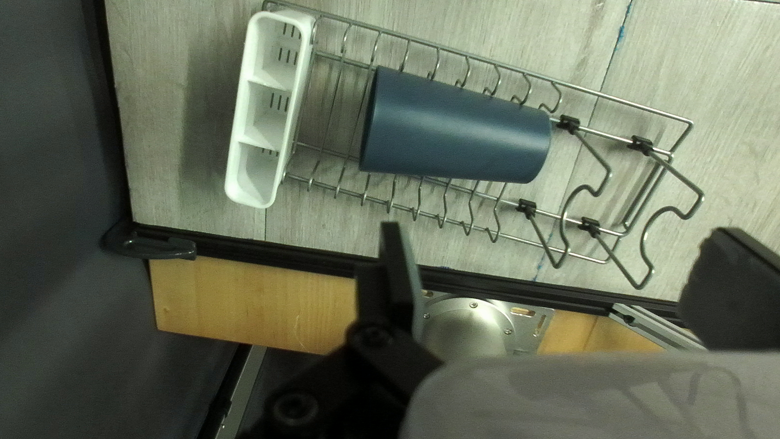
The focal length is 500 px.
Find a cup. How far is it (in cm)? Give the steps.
Position in the image: (460, 125)
Edges: (366, 117), (548, 149)
Span in the image = sqrt((548 - 366)^2 + (149 - 117)^2) = 185 px
Actual span ≈ 15.3 cm
Depth = focal length * actual span / span in the image = 500 * 15.3 / 185 = 41.4 cm
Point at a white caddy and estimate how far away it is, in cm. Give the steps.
Position in the image: (301, 80)
Edges: (236, 102), (298, 112)
Span in the image = sqrt((298 - 236)^2 + (112 - 102)^2) = 63 px
Actual span ≈ 5.0 cm
Depth = focal length * actual span / span in the image = 500 * 5.0 / 63 = 39.7 cm
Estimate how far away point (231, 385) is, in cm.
80.7
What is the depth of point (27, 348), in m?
0.434
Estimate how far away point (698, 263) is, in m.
0.146
